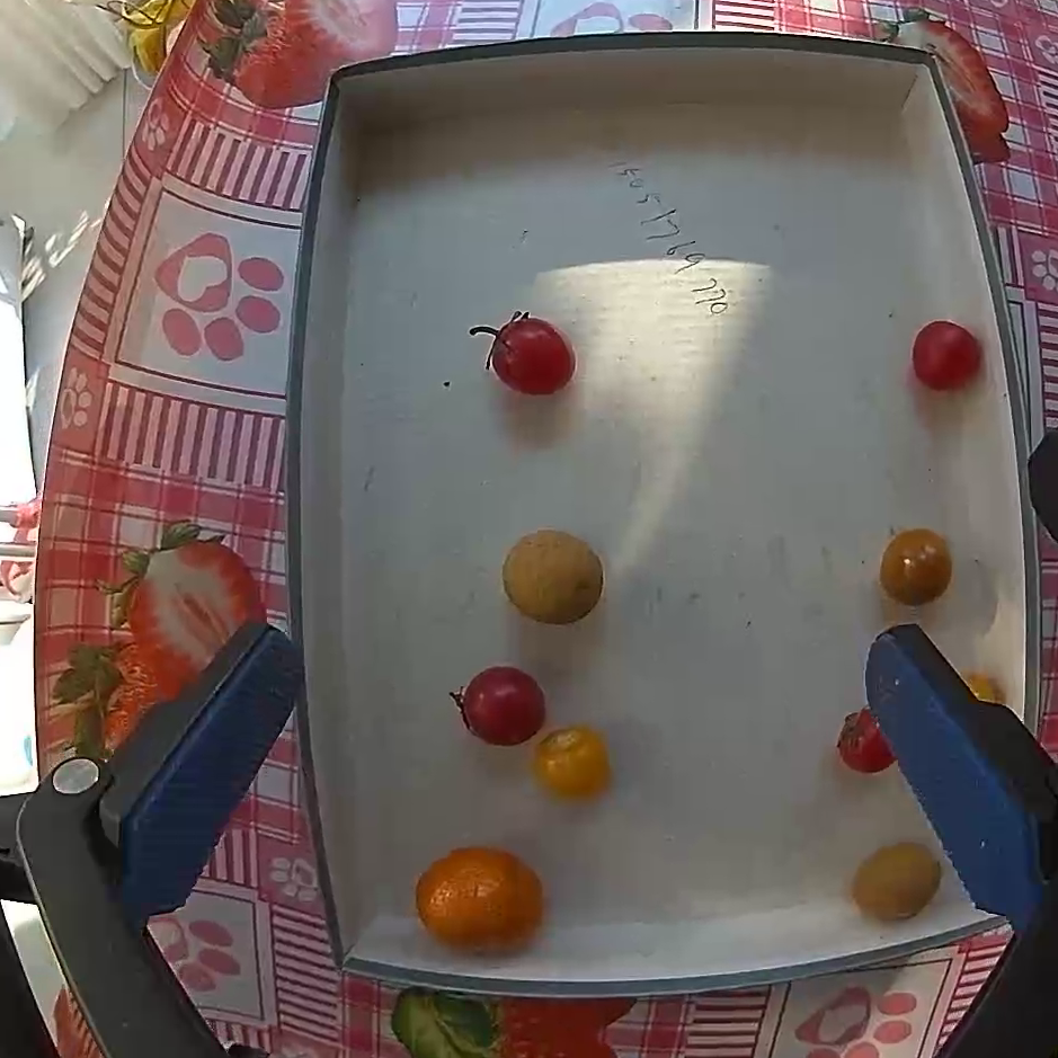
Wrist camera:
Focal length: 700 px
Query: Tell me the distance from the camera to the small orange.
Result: ~16.2 cm
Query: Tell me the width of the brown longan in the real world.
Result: ~2.8 cm
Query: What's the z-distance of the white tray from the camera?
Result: ~22.5 cm
